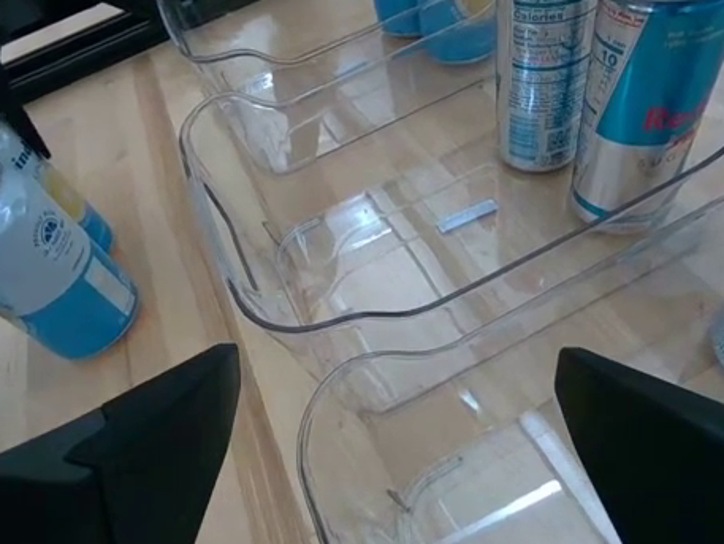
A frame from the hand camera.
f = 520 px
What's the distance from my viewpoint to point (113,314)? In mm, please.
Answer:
313 mm
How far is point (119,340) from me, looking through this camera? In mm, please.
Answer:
327 mm
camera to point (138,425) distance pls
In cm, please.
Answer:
6.7 cm
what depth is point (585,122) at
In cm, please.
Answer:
25.5 cm
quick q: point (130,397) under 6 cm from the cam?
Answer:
no
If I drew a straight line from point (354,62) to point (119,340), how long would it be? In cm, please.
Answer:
30.8 cm
